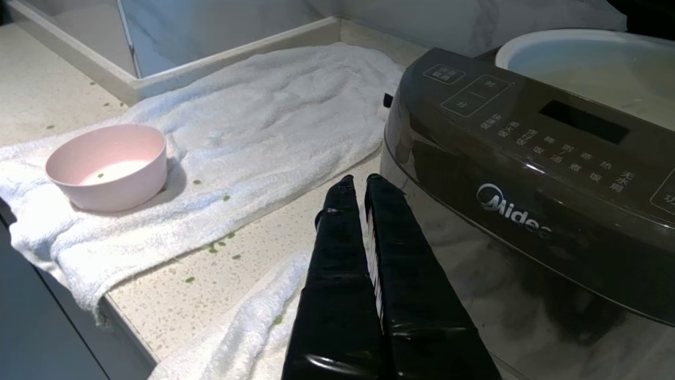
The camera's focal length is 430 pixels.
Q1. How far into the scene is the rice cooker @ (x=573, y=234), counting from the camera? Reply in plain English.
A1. The distance between the lens and the rice cooker @ (x=573, y=234) is 18.6 centimeters.

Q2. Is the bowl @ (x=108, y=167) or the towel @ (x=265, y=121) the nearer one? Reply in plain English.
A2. Of the towel @ (x=265, y=121) and the bowl @ (x=108, y=167), the one nearer the lens is the bowl.

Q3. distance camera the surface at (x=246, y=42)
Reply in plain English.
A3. The camera's distance to the surface at (x=246, y=42) comes out to 69.6 centimeters.

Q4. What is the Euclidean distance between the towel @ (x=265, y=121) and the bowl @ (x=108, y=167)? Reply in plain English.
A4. Straight-line distance, the towel @ (x=265, y=121) to the bowl @ (x=108, y=167): 20.2 centimeters.

